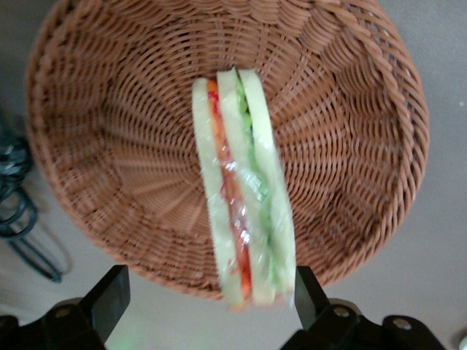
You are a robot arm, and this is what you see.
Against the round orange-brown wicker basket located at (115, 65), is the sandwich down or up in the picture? down
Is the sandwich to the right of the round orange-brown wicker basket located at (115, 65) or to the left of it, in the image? right
